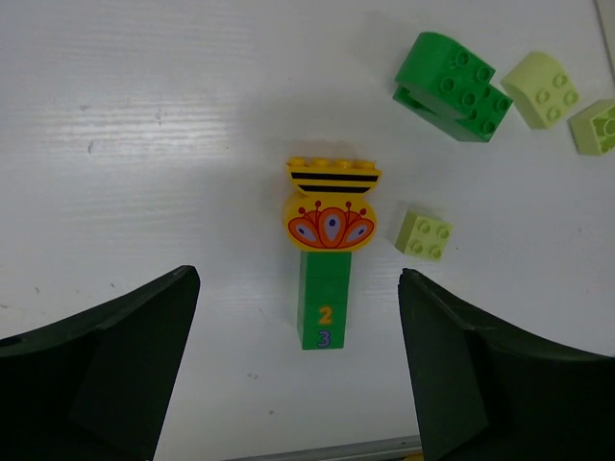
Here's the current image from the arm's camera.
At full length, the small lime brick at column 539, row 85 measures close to 5.1 cm.
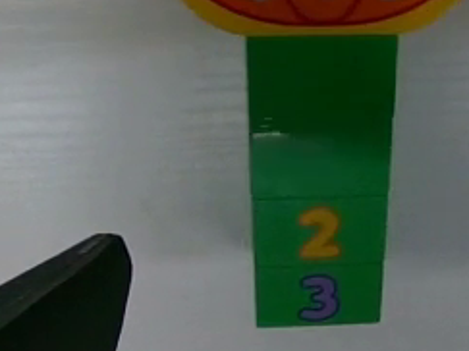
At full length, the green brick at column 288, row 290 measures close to 3.0 cm.
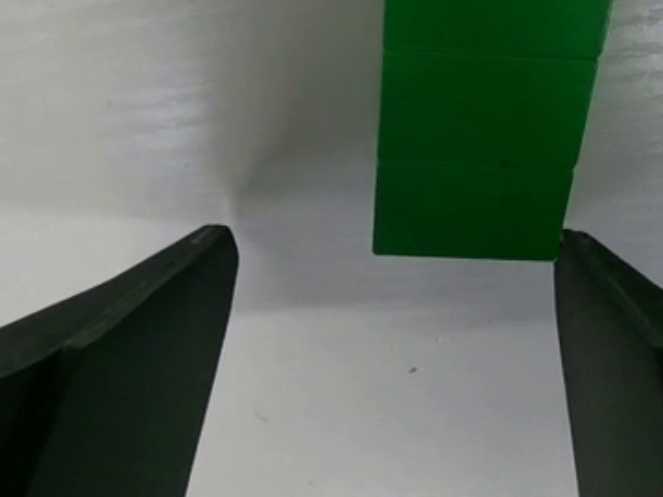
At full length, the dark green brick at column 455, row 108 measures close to 3.1 cm.
